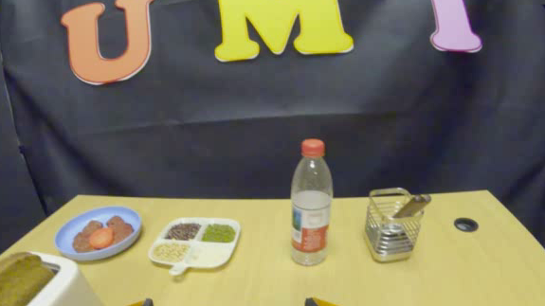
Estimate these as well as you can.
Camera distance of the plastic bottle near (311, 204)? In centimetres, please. 44.4 centimetres
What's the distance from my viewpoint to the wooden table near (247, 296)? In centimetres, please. 41.7 centimetres
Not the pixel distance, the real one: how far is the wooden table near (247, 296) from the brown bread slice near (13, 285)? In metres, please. 0.333 metres
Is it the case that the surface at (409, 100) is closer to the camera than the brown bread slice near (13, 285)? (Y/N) N
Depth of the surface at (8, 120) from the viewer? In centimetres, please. 74.4 centimetres
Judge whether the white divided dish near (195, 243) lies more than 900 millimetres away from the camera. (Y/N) N
